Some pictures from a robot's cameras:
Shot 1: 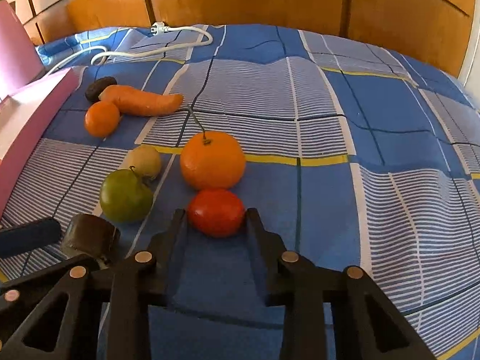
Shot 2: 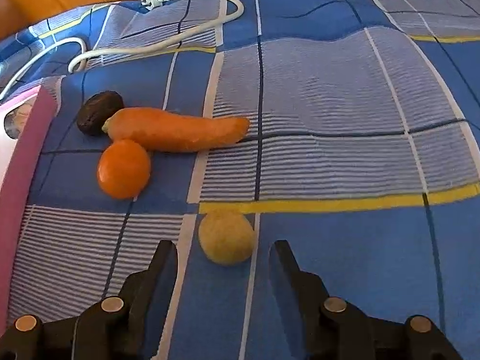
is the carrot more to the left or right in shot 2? left
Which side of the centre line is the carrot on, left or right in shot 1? left
